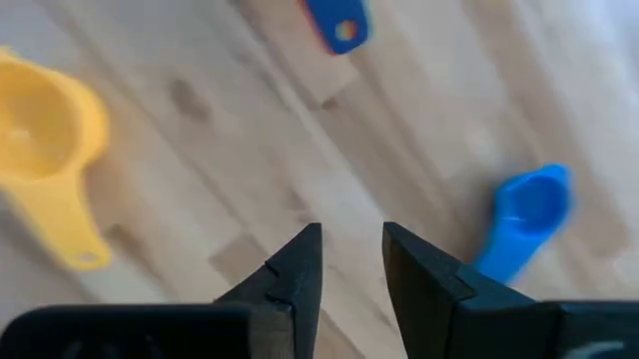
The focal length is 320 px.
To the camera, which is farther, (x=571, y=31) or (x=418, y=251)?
(x=571, y=31)

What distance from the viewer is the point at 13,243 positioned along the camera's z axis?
24.0cm

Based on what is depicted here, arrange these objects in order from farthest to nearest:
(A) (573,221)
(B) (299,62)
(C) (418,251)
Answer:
(A) (573,221)
(B) (299,62)
(C) (418,251)

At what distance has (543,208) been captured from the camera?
0.25 metres

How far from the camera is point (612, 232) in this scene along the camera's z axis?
280 mm

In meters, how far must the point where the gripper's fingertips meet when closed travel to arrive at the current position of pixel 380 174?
0.15

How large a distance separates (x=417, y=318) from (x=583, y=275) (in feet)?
0.99

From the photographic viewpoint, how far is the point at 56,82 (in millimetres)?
190

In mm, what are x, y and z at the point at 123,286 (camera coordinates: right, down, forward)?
(-160, 83, 254)

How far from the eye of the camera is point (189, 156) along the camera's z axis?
0.777 feet

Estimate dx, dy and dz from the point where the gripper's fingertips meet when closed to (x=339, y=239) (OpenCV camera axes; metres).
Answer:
(0.001, 0.028, 0.152)

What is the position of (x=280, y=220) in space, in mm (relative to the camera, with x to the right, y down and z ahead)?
(-35, 31, 253)

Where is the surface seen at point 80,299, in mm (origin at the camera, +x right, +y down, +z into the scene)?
(-194, 94, 254)

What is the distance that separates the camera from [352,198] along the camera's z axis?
0.835ft

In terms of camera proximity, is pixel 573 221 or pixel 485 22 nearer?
pixel 485 22

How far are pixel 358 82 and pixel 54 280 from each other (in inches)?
10.96

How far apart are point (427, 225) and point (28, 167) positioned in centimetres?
28.2

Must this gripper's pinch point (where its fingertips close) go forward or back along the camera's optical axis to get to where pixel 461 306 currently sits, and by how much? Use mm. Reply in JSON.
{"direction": "back", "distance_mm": 52}

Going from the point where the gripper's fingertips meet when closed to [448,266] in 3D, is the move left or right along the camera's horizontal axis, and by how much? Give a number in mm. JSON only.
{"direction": "right", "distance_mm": 17}

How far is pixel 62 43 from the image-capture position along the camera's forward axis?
214 millimetres

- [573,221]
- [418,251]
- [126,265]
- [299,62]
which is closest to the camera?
[418,251]

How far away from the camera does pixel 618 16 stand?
24.0 cm

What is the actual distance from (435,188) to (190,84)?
200mm

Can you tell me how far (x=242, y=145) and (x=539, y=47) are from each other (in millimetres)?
234

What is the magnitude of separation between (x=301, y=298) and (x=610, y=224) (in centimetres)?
33.2

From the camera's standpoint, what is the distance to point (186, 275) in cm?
25.7

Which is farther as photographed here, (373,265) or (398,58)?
(373,265)
